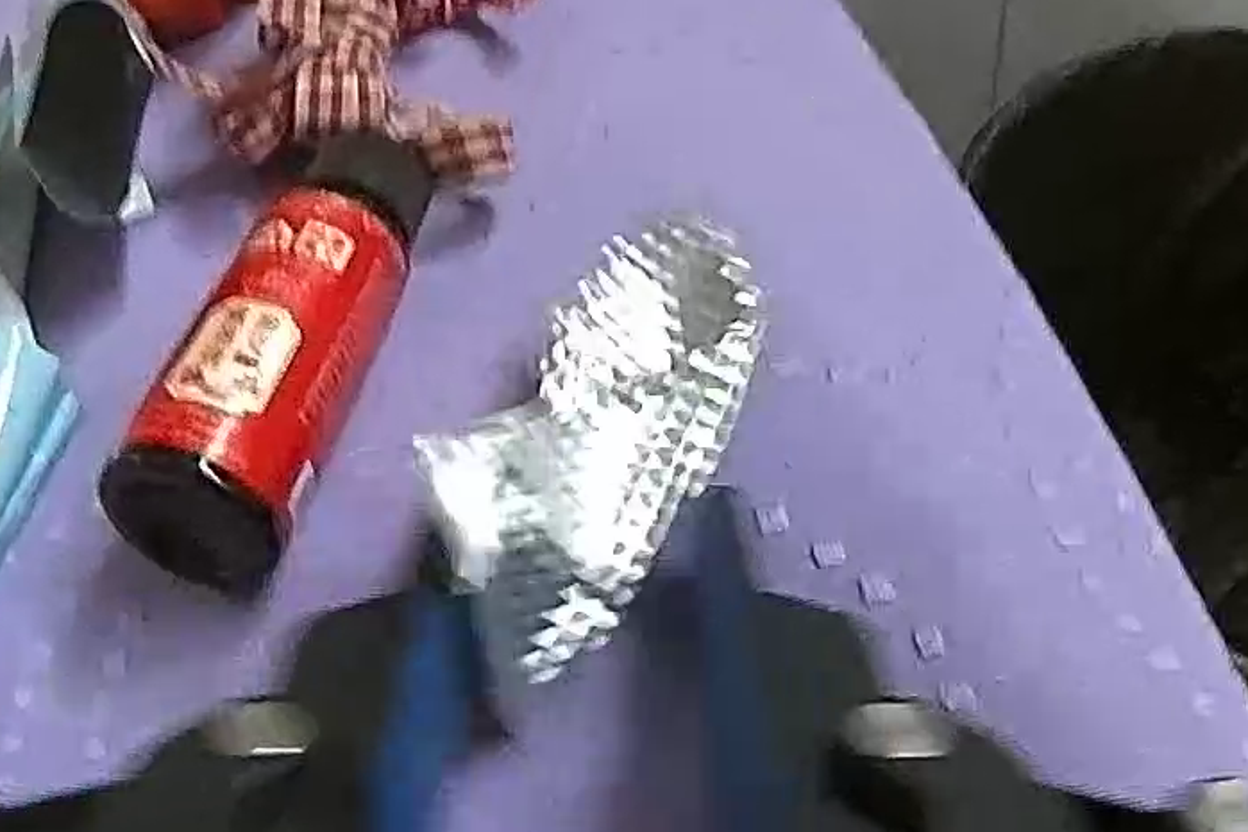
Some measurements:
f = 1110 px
the red bottle_width:
0.021 m.
spatial distance the silver foil wrapper located at (560, 496) to the red bottle located at (211, 471):
0.038 m.
